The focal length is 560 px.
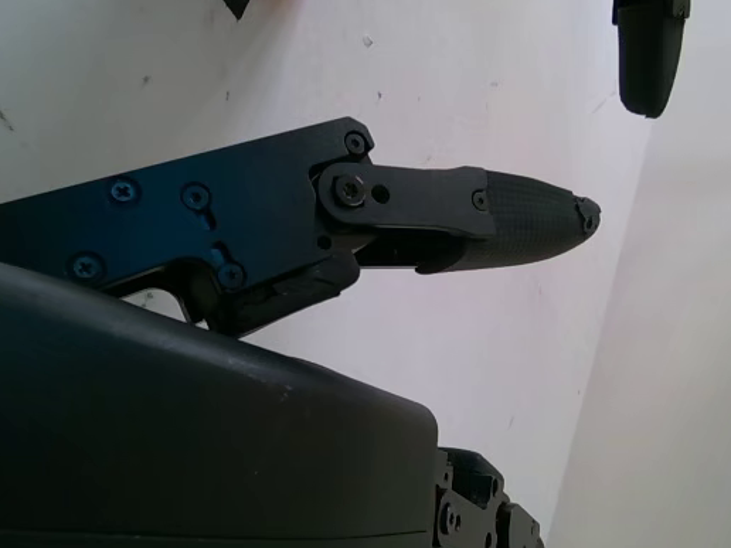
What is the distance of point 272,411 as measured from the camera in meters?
0.070

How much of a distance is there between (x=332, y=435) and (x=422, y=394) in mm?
267

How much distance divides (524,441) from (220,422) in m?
0.438

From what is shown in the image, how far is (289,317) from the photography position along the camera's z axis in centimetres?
24.2

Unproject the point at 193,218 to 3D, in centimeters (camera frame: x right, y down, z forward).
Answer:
(-2.4, -0.8, 7.8)

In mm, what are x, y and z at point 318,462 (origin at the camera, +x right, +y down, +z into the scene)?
(-6, 25, 74)

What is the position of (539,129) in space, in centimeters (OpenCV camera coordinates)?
(13.5, -11.2, 42.5)

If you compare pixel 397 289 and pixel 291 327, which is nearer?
pixel 291 327

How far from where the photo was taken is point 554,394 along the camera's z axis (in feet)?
1.648

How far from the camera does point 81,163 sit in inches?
6.58

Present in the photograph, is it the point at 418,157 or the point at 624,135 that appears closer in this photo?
the point at 418,157

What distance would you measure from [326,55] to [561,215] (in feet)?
0.536

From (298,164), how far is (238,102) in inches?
5.33

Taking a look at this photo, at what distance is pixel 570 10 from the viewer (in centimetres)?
45.3

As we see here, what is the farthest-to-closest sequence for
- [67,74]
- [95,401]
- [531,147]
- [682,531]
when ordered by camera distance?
[682,531] > [531,147] > [67,74] > [95,401]

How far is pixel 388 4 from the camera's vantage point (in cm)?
27.3

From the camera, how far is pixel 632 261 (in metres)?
0.746

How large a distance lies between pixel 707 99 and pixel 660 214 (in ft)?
0.712

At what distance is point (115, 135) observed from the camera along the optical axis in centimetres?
17.4

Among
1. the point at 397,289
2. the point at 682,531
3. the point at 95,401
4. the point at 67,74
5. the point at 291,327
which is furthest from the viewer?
the point at 682,531

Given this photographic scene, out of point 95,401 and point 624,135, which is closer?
point 95,401

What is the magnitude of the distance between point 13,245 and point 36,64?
0.114 meters

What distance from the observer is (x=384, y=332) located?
0.978 feet
